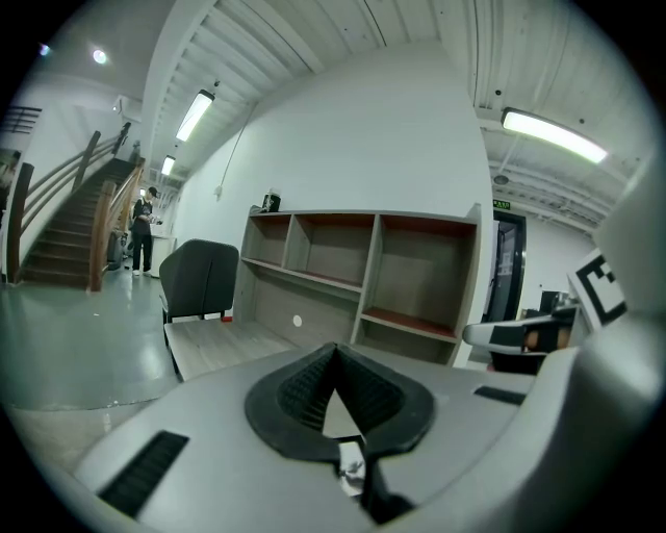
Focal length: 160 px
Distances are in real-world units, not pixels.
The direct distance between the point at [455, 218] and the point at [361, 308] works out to 12.8 inches.
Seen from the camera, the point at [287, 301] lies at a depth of 27.8 inches.
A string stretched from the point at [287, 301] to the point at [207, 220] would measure 59.1 inches.
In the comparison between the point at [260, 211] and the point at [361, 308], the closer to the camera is the point at [361, 308].
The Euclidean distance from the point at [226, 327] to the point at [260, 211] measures 22.9 inches.
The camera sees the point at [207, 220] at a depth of 55.5 inches.
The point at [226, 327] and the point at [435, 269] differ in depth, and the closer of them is the point at [435, 269].
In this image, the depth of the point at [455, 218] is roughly 12.2 inches.
